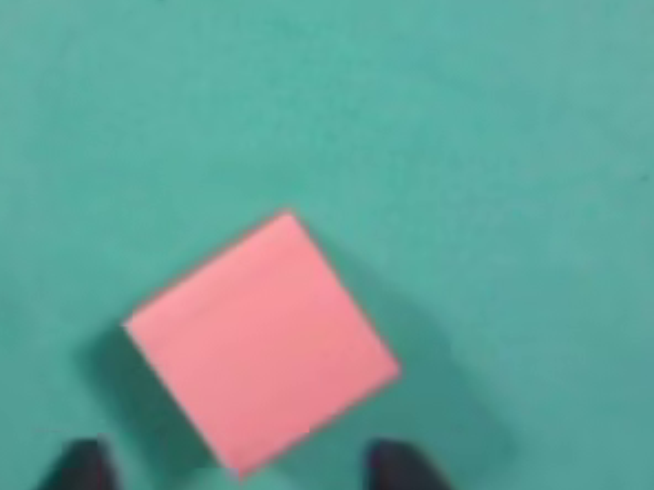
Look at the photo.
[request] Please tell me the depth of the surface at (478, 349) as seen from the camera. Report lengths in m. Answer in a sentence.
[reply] The z-distance from the camera to the surface at (478, 349) is 0.265 m.
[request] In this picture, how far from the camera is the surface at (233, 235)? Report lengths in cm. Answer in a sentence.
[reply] The estimated depth of the surface at (233, 235) from the camera is 26.0 cm.
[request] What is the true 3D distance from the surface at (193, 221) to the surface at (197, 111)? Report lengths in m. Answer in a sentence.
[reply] The 3D distance between the surface at (193, 221) and the surface at (197, 111) comes to 0.027 m.
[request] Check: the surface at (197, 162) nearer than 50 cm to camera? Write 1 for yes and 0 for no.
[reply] 1
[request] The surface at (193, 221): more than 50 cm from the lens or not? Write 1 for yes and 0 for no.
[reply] 0
